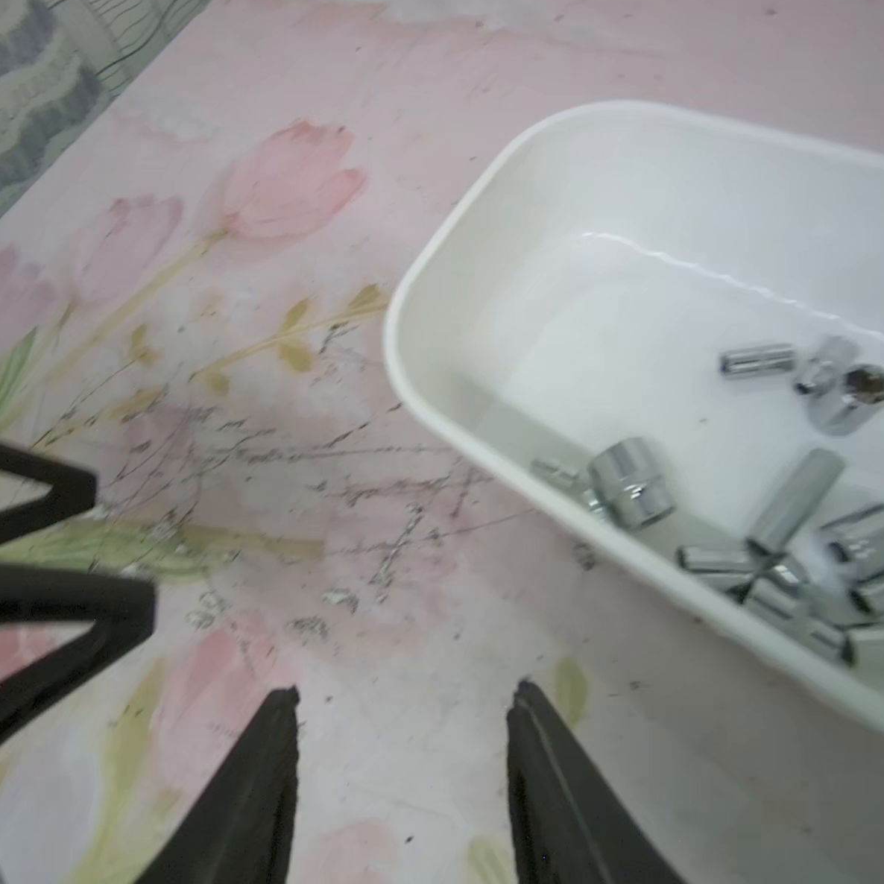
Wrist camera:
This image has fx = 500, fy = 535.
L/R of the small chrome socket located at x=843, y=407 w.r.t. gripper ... right
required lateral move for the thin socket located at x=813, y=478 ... right
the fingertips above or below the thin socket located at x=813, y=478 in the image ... below
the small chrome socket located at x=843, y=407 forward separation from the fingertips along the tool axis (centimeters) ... 12
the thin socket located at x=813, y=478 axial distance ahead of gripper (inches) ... 4
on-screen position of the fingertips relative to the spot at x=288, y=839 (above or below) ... above
